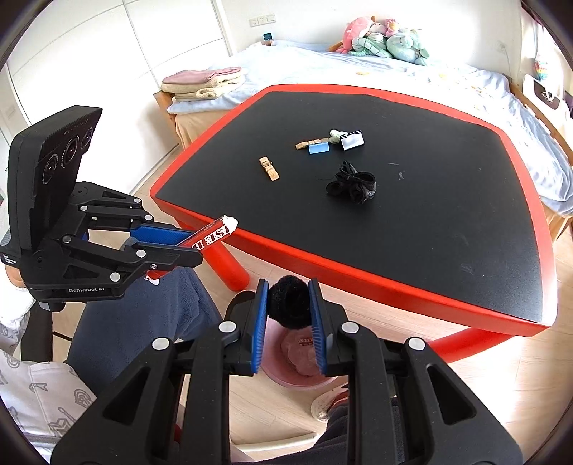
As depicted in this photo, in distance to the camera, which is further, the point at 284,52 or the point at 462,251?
the point at 284,52

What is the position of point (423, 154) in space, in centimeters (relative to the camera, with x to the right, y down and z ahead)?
(22.0, -12.5, 28.9)

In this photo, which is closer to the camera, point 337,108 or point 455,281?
point 455,281

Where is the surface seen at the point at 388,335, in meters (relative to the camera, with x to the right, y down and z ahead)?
(0.301, 0.305, 0.549)

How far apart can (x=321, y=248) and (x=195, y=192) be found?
223 mm

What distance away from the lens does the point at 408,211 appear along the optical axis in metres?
0.235

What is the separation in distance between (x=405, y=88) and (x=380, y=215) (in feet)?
2.303

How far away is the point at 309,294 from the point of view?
0.116 meters

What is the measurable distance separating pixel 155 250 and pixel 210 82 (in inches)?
33.97

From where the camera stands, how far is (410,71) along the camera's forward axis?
28.95 inches

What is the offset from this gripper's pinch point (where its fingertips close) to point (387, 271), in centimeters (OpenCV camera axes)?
(9.9, 0.2, 7.1)

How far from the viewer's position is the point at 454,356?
1.071ft

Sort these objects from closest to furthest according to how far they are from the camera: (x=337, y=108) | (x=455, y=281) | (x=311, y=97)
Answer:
(x=455, y=281)
(x=337, y=108)
(x=311, y=97)

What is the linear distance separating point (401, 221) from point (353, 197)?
0.064 meters

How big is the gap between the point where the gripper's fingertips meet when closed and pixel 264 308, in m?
0.034

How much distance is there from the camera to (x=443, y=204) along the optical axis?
230 mm

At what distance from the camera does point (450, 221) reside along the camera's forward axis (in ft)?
0.702

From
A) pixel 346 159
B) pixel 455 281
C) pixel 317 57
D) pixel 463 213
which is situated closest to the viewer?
pixel 455 281

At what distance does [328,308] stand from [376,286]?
0.126 m

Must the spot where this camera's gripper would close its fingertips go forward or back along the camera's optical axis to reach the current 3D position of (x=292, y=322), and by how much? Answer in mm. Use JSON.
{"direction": "back", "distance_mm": 20}

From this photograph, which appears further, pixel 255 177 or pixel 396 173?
pixel 255 177

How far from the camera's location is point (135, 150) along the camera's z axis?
1164 millimetres

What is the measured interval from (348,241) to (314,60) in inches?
47.62

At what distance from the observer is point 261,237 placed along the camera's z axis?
254mm

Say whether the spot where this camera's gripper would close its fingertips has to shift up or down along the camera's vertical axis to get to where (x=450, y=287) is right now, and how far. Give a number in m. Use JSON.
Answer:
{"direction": "down", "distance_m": 0.019}

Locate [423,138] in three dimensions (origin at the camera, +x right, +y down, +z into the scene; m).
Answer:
(0.244, -0.168, 0.313)

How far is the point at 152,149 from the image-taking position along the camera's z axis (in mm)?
1282
